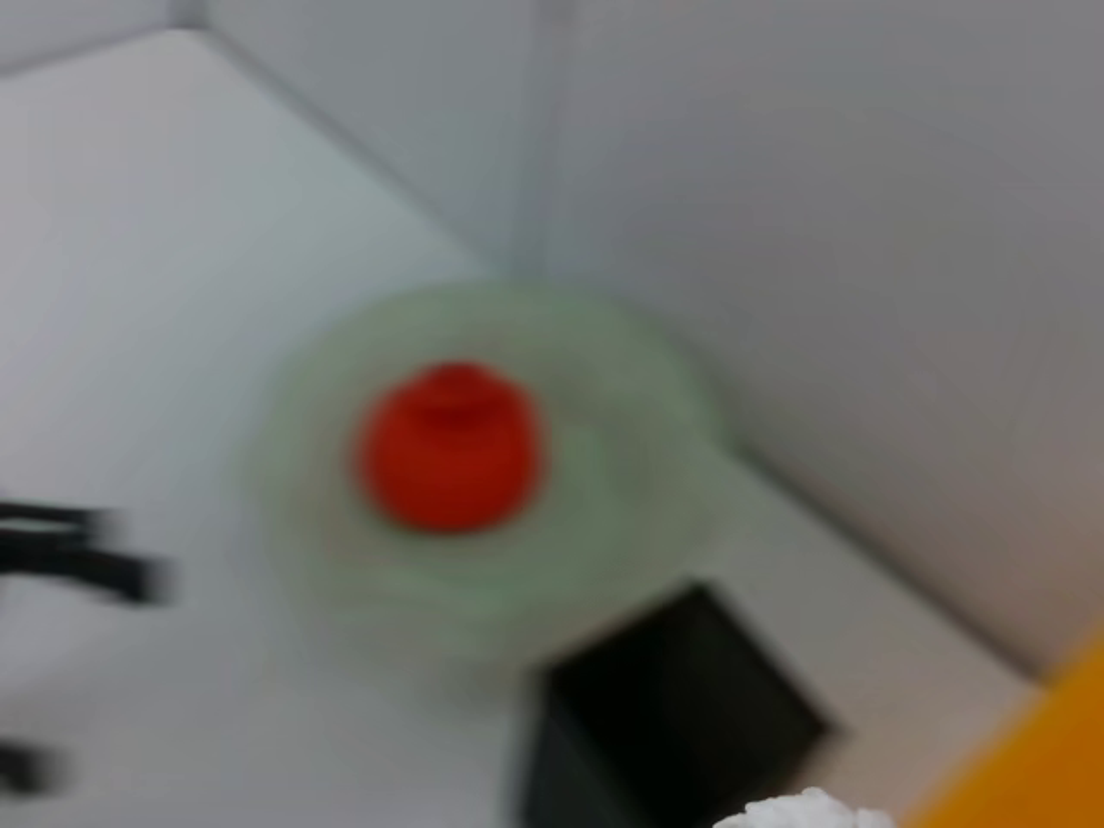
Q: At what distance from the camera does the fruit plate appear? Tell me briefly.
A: Looks like 52.7 cm.
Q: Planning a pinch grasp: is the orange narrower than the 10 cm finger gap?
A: yes
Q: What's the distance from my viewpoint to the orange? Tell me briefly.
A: Roughly 47.1 cm from the viewpoint.
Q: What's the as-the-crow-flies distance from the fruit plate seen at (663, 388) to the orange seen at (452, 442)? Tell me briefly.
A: Best guess: 11.8 cm.
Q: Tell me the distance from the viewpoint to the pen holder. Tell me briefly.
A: Maybe 40.5 cm.
